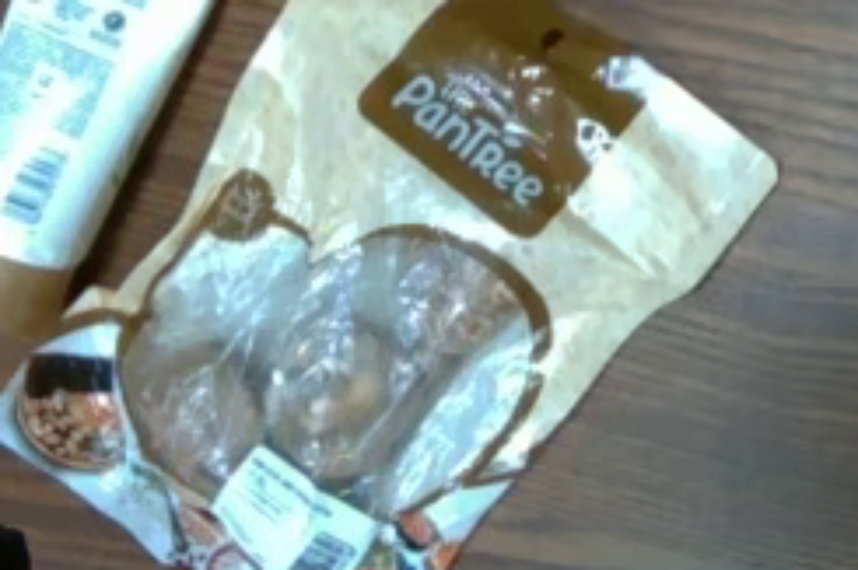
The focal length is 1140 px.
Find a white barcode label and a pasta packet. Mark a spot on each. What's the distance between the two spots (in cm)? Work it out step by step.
White barcode label: at (306, 533), depth ≈ 36.5 cm
Pasta packet: at (471, 194), depth ≈ 34.6 cm
Offset in the image plane ≈ 12.2 cm
Depth offset = 36.5 − 34.6 = 1.9 cm
Straight-line distance = √(offset in the image plane² + depth offset²) = √(12.2² + 1.9²) = 12.3 cm
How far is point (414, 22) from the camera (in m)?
0.359
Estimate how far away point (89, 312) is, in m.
0.390
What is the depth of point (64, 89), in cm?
37.9
